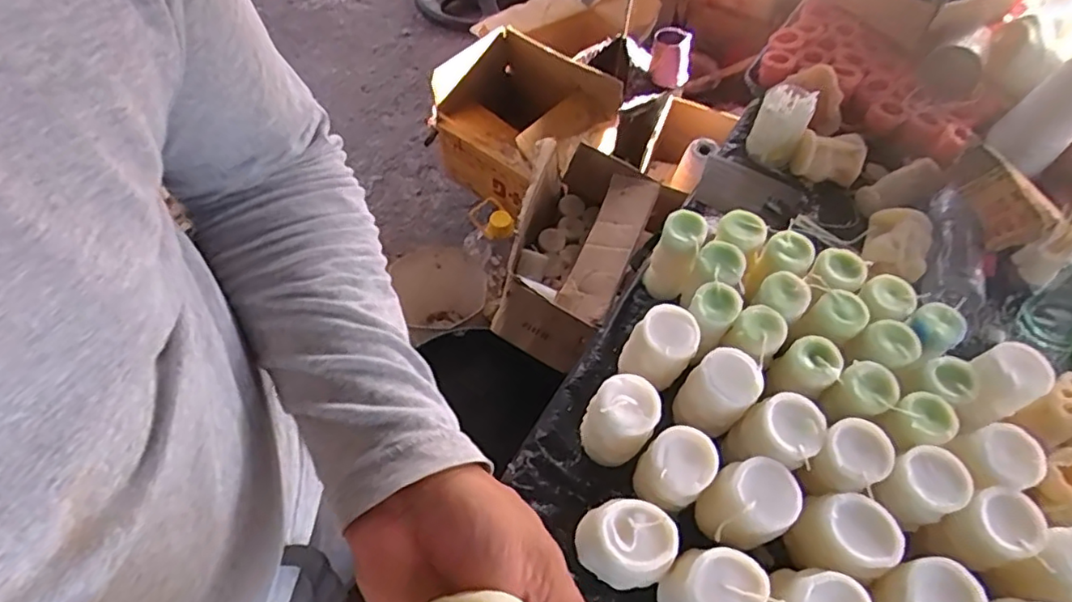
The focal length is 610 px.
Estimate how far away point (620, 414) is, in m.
0.574
